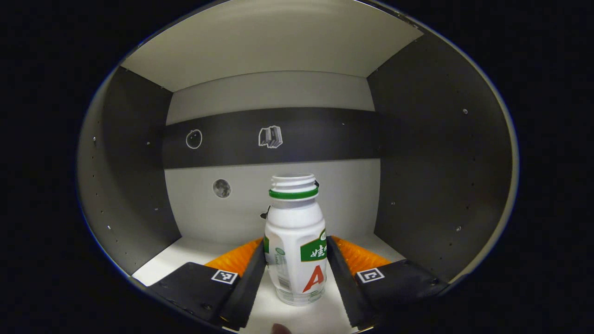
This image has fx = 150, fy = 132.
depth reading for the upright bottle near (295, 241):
9.5 centimeters.
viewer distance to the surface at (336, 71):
25.7 centimeters.
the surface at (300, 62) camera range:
22.7 centimeters.
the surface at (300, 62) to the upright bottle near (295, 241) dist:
33.4 centimeters.
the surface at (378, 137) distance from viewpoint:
28.9 centimeters.
